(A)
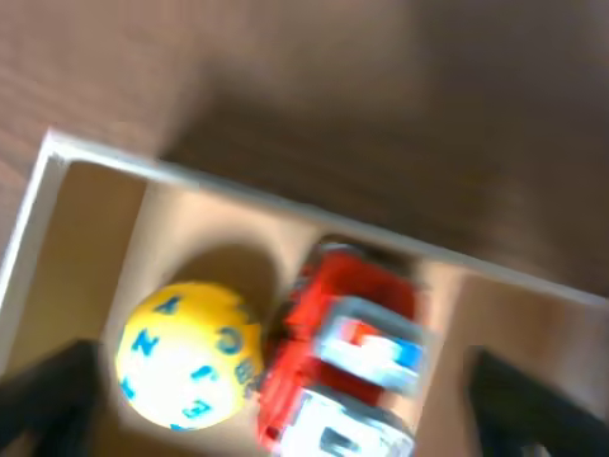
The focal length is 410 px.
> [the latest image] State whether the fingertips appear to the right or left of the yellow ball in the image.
right
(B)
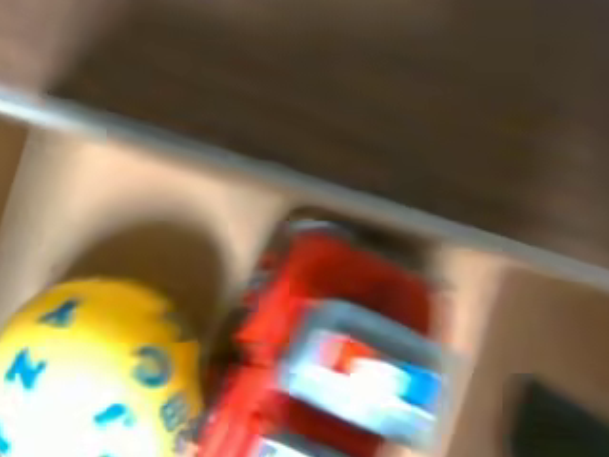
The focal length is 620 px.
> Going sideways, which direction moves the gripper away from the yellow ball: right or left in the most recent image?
right
